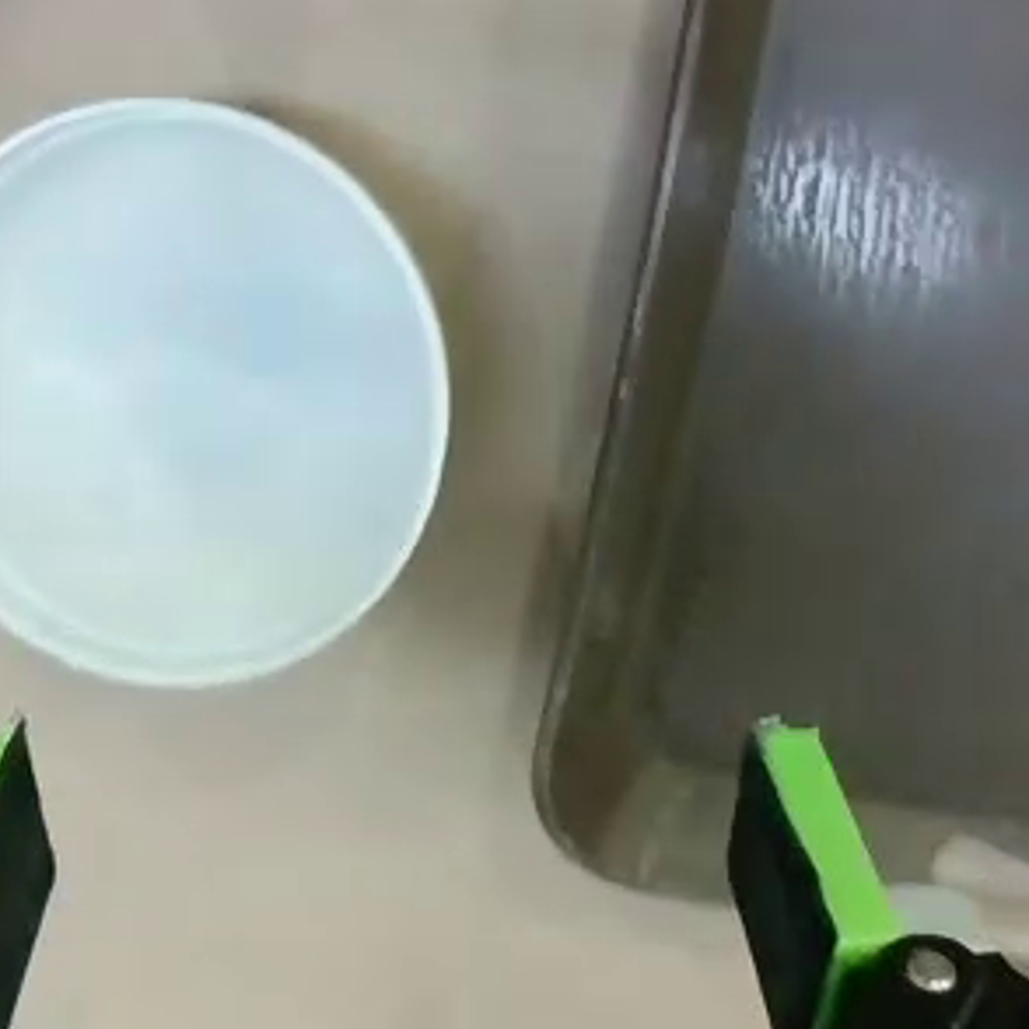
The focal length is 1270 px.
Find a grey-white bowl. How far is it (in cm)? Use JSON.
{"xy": [166, 390], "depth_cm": 28.1}
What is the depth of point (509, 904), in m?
0.296
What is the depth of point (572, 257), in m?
0.260
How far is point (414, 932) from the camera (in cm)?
30.3
